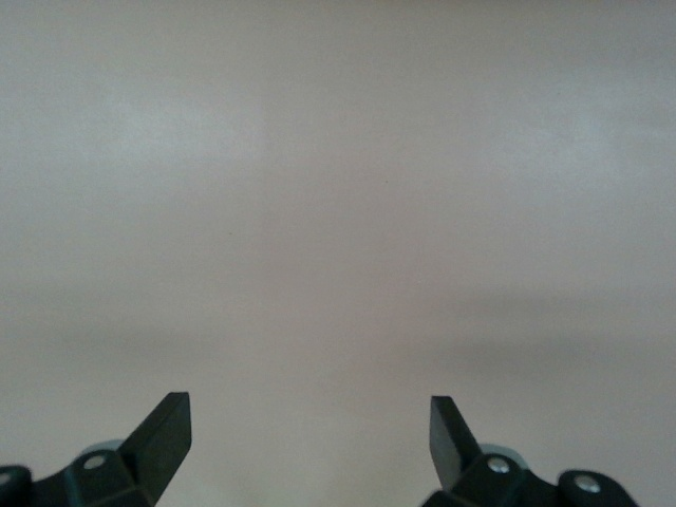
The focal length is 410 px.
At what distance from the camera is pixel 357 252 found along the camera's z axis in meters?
0.553

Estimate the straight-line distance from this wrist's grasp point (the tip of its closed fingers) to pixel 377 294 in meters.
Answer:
0.401

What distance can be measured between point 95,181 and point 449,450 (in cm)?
58.0

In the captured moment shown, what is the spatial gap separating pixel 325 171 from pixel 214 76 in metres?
0.187

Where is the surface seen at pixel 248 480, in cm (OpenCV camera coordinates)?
(-13.7, 33.6, 60.6)

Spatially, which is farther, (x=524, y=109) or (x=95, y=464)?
(x=524, y=109)

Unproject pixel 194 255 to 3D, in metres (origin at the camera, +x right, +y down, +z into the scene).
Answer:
(-0.199, 0.000, 0.558)

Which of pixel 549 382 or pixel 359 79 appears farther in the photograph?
pixel 549 382

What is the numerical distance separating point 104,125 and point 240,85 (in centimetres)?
18.9

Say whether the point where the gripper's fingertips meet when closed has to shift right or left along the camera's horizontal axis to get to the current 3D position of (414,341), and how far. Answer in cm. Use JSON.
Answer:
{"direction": "right", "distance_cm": 11.4}

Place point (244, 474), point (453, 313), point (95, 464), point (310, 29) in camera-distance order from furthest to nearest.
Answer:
point (244, 474) → point (453, 313) → point (310, 29) → point (95, 464)

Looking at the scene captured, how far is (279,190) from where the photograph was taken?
543 millimetres

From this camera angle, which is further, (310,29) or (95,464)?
(310,29)

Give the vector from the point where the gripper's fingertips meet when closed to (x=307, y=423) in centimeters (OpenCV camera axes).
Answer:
(-3.7, 18.3, 42.6)

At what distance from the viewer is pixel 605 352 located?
1.846 feet

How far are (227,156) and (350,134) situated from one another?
0.164 meters

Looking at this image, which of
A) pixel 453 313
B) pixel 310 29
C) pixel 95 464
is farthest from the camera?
pixel 453 313

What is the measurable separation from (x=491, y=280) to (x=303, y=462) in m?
0.378

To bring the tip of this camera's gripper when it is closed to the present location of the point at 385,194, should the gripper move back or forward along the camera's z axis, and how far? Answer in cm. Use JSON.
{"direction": "forward", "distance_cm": 37.7}

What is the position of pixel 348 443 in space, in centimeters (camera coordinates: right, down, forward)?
(1.1, 27.4, 59.3)

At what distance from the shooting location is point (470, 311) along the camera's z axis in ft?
1.839

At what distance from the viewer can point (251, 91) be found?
52.5cm

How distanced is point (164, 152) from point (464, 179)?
39.7 centimetres

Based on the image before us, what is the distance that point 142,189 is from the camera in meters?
0.546

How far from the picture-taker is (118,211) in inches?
21.70

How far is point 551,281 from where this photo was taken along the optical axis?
0.552m

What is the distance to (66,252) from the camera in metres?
0.561
